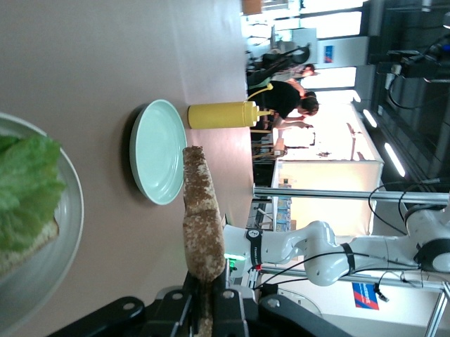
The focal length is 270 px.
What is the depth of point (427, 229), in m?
0.785
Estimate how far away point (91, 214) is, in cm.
37.9
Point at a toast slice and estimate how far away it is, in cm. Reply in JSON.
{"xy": [11, 259], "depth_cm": 26.0}
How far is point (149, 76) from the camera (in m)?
0.524
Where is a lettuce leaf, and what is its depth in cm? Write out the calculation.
Position in the image: (31, 189)
Edges: (32, 136), (32, 243)
Size in pixels = 243 − 136 = 107 px
Actual size ≈ 10.7 cm
Depth = focal length × actual size / size in pixels = 270 × 10.7 / 107 = 27.0 cm
